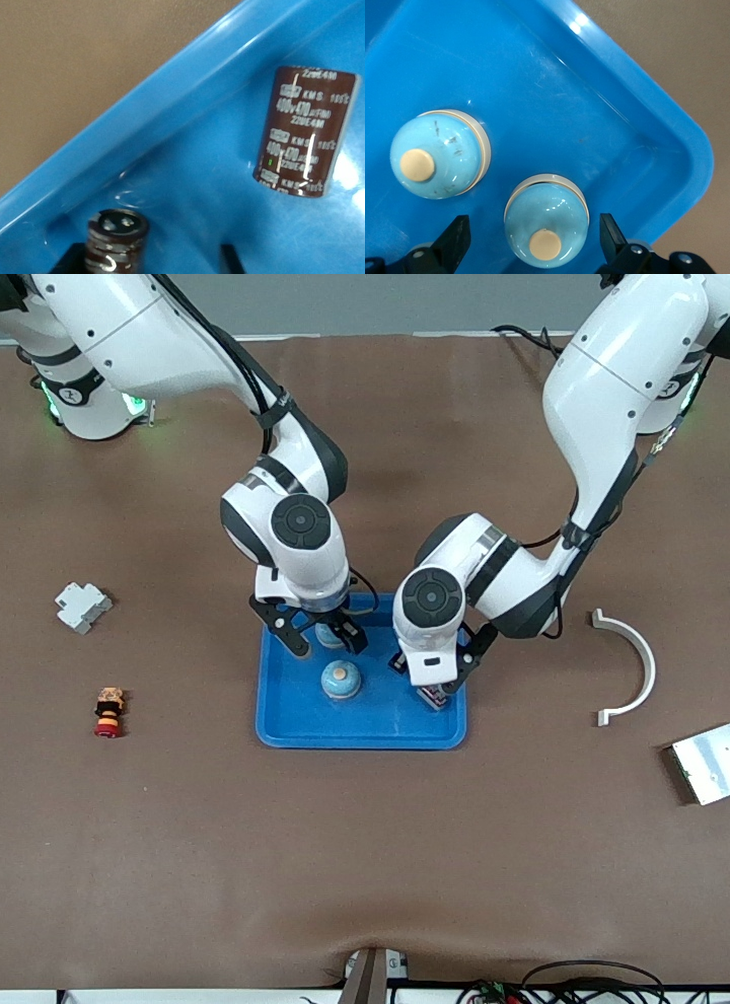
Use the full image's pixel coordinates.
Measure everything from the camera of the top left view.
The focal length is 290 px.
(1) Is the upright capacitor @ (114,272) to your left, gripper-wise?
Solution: Yes
